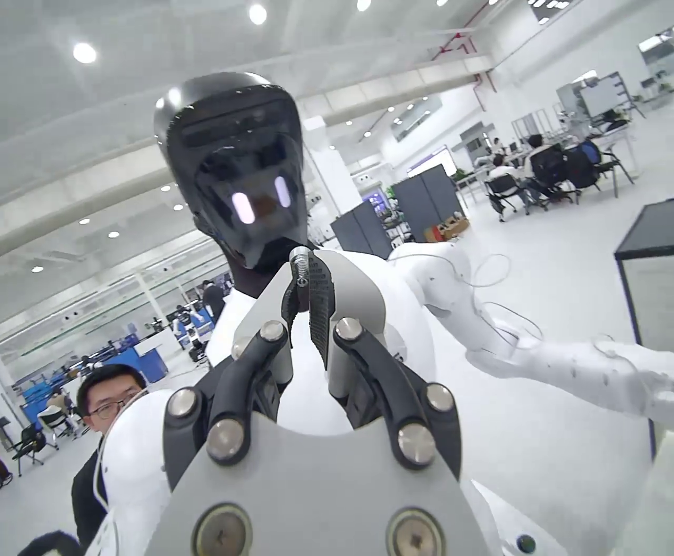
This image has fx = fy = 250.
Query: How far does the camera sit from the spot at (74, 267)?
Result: 18.9ft
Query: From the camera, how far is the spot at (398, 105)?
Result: 21.8ft
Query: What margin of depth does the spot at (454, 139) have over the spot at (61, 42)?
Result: 13.7ft
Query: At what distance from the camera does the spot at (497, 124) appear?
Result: 21.3ft
